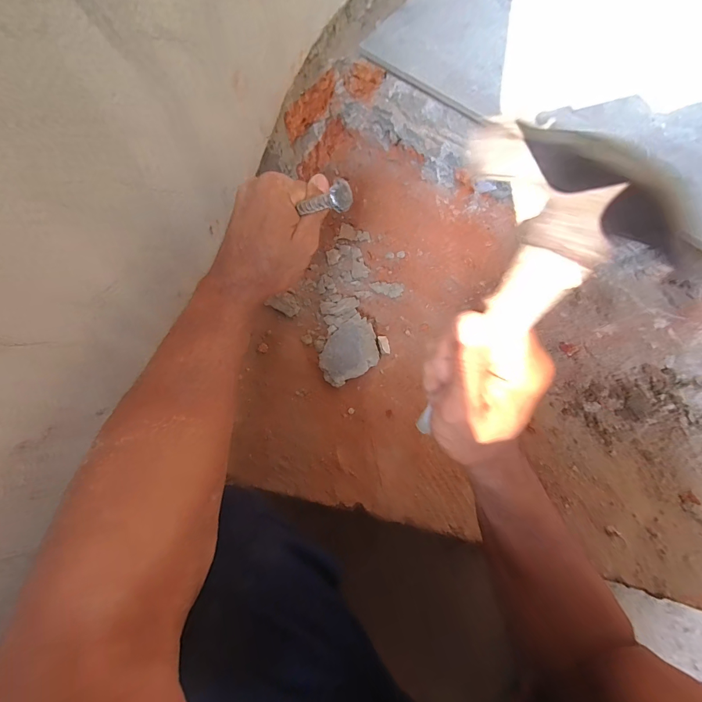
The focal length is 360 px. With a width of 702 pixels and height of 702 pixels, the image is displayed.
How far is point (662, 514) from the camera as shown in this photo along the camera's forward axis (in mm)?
412

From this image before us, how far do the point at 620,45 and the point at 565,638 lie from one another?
0.843 m

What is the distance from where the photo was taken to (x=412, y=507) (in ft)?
1.438

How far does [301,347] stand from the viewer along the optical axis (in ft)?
1.670

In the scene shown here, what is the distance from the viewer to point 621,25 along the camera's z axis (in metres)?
0.577

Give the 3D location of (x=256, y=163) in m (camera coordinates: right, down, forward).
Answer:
(-0.103, -0.206, 0.390)

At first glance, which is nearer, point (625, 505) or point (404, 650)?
point (625, 505)

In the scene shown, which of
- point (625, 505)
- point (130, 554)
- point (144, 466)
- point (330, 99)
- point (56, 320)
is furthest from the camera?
point (330, 99)

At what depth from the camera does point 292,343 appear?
0.512 m

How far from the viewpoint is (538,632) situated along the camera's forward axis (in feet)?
0.936

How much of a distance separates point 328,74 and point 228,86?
0.191 meters

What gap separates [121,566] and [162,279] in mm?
242

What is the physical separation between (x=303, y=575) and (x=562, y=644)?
8.36 inches

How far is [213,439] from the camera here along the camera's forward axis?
0.788 ft

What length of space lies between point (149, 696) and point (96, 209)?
0.925 ft

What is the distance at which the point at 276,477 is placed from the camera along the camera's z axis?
0.461 meters

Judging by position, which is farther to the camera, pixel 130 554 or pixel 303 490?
pixel 303 490

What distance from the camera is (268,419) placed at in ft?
1.609

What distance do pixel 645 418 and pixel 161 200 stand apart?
1.925 ft

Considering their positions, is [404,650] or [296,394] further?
[404,650]

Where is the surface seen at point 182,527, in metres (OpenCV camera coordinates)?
(-0.099, 0.103, 0.209)

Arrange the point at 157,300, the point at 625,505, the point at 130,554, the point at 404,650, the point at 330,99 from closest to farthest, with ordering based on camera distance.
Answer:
the point at 130,554 < the point at 157,300 < the point at 625,505 < the point at 330,99 < the point at 404,650

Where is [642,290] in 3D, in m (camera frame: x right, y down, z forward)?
(0.364, -0.076, 0.445)
